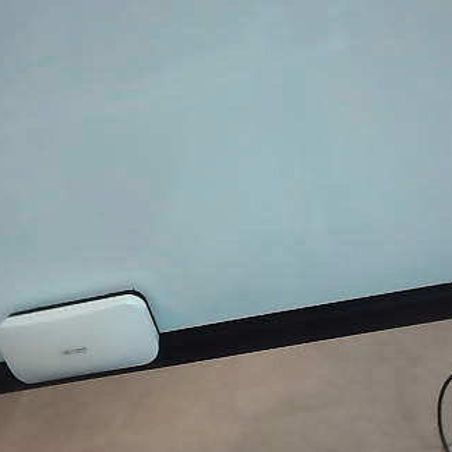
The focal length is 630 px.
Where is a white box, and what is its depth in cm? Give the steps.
Position in the image: (78, 335)
Edge pixels: (0, 351), (155, 325)
Size in pixels = √((155 − 0)² + (351 − 325)²) = 157 px
Physical size ≈ 13.3 cm
Distance from the camera = focal length × physical size ÷ size in pixels = 630 × 13.3 ÷ 157 = 53.4 cm
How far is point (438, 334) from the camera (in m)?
1.456
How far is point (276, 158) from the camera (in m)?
0.440
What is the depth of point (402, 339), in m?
1.477
